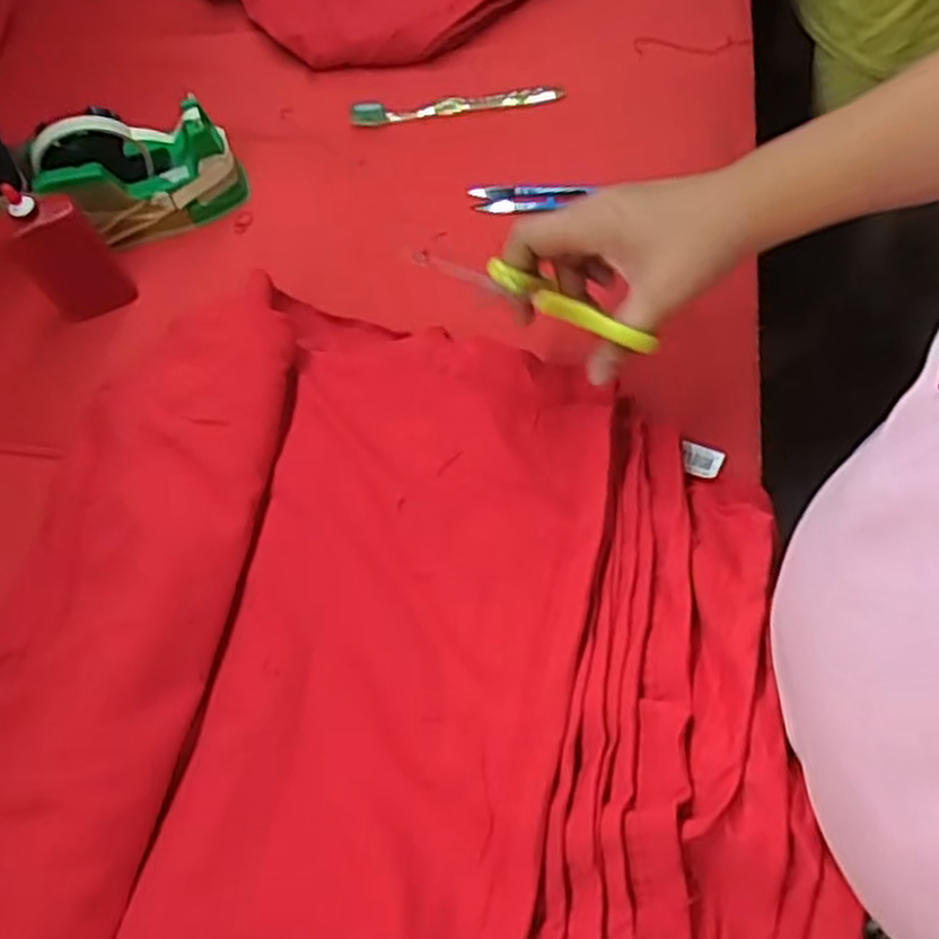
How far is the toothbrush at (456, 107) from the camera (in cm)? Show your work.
Edge pixels: (349, 116), (563, 97)
Actual size parallel to the image plane ~ 18.1 cm
Size in pixels = sqrt((563 - 349)**2 + (116 - 97)**2) = 215 px
Focal length ~ 810 px
Distance = focal length * actual size / size in pixels = 810 * 18.1 / 215 = 68.2 cm
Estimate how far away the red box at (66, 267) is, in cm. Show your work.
Edge pixels: (40, 199), (127, 305)
Actual size parallel to the image plane ~ 9.9 cm
Size in pixels = sqrt((127 - 40)**2 + (305 - 199)**2) = 137 px
Distance = focal length * actual size / size in pixels = 810 * 9.9 / 137 = 58.5 cm
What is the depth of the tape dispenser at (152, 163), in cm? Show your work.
Edge pixels: (33, 193), (229, 141)
Actual size parallel to the image plane ~ 15.7 cm
Size in pixels = sqrt((229 - 33)**2 + (193 - 141)**2) = 203 px
Distance = focal length * actual size / size in pixels = 810 * 15.7 / 203 = 62.6 cm
